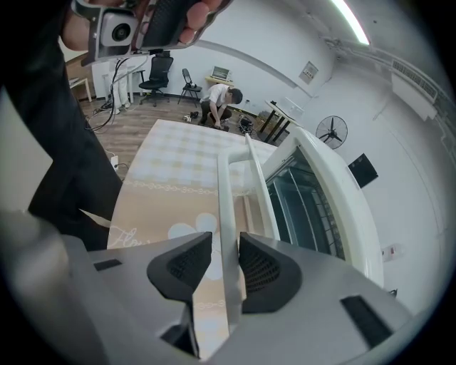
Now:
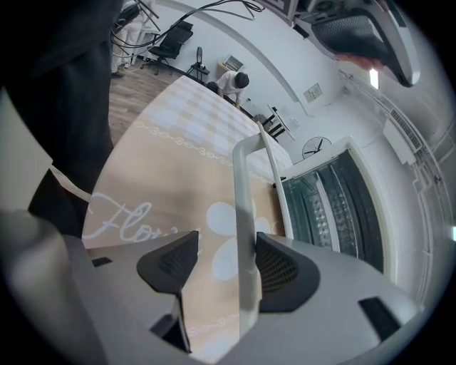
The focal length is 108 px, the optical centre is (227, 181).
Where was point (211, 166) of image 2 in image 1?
[175, 197]
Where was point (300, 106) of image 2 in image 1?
[300, 90]
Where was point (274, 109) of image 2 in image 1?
[273, 103]
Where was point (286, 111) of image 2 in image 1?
[285, 101]
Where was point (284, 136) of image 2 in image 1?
[294, 126]
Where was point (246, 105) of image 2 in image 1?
[246, 106]
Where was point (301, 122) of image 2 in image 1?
[307, 106]
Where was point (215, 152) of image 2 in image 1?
[179, 185]
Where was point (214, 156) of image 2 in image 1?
[178, 189]
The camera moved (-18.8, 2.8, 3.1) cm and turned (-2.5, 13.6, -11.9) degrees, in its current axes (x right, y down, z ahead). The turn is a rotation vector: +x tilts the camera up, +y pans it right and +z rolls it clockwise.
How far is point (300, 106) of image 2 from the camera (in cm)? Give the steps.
In image 1: (300, 90)
Lens distortion: too large to triangulate
Depth by eye ≈ 247.5 cm
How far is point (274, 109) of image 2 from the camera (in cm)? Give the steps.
In image 1: (273, 103)
Lens distortion: too large to triangulate
Depth by eye ≈ 189.8 cm
